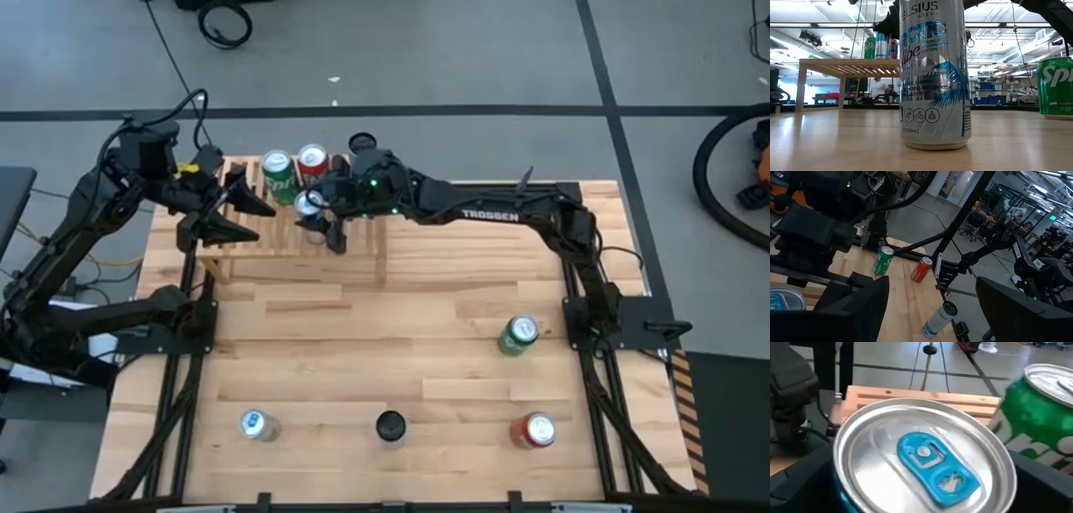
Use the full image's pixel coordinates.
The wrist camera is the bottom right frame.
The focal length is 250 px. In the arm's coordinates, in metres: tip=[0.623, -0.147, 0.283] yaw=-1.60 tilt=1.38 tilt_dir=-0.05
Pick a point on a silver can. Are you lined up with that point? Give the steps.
Silver can: at (925, 466)
Going straight down, the gripper lands at: (911, 446)
Gap right in the image ≈ -0.002 m
Gap up in the image ≈ -0.030 m
Image right, in the arm's axes = (cos(yaw), sin(yaw)) = (cos(-1.60), sin(-1.60)) = (-0.029, -1.000)
Image up, in the arm's axes = (-sin(yaw), cos(yaw)) = (1.000, -0.029)
Move = gap right × image right + gap up × image up = -0.002 × (-0.029, -1.000) + (-0.030) × (1.000, -0.029) = (-0.030, 0.003) m
Target = tip + move = (0.623, -0.147) + (-0.030, 0.003) = (0.593, -0.144) m
Distance to move = √((-0.030)² + 0.003²) = 0.030 m
Lined up (within 0.02 m)? 0.030 ≥ 0.02, so no
